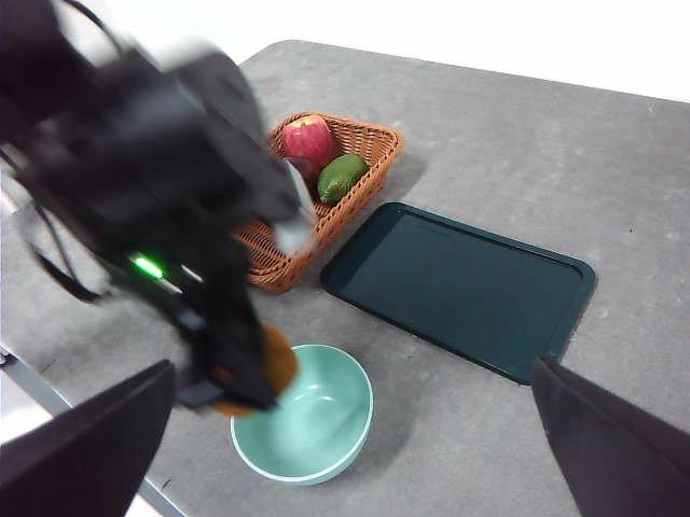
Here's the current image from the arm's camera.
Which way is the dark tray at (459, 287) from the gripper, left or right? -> right
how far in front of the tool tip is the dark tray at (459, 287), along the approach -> 0.375 metres
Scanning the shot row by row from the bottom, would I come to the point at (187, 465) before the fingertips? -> yes
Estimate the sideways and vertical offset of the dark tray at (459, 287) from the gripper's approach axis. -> right: 0.115 metres, down: 0.149 metres
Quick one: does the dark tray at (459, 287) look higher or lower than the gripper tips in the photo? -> higher
